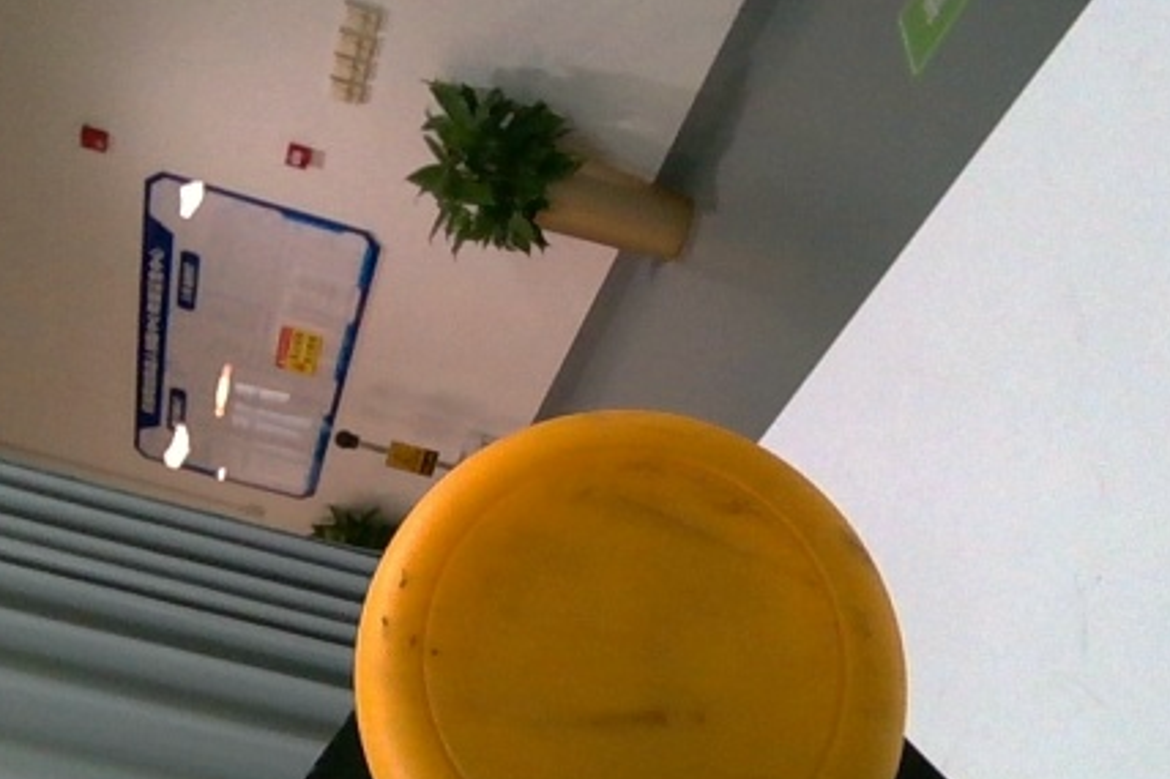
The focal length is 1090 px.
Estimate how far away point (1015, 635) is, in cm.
43.6
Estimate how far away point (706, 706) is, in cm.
7.2
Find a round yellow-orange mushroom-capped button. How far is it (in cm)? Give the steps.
Position in the image: (630, 676)
Opposite edges: (356, 686), (906, 686)
Size in pixels = 906 - 356 = 550 px
Actual size: about 3.8 cm
Distance from the camera = focal length * actual size / size in pixels = 1090 * 3.8 / 550 = 7.5 cm
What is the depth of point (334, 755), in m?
0.076
